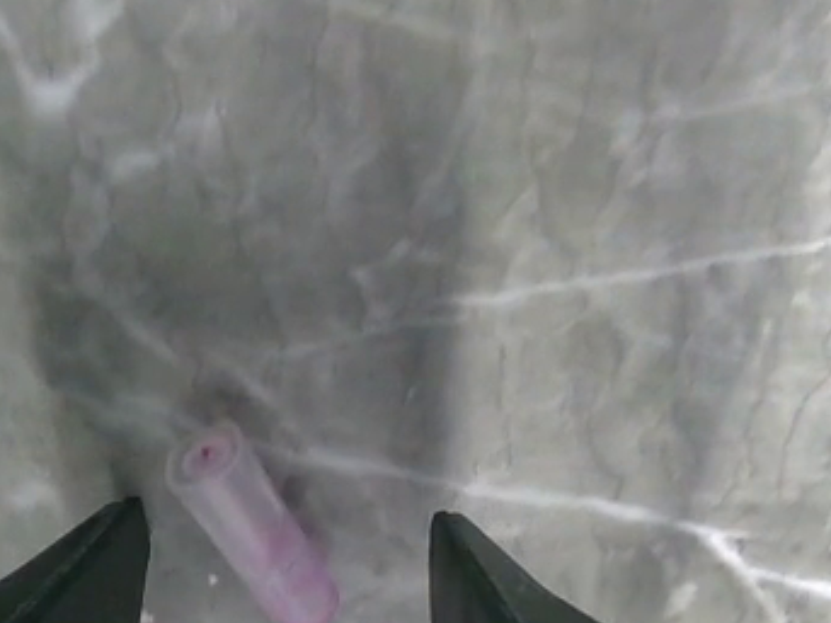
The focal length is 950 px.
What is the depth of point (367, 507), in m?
0.156
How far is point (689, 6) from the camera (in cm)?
10.9
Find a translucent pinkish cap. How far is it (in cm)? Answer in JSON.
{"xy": [216, 478], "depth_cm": 14.3}
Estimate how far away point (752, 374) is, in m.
0.145
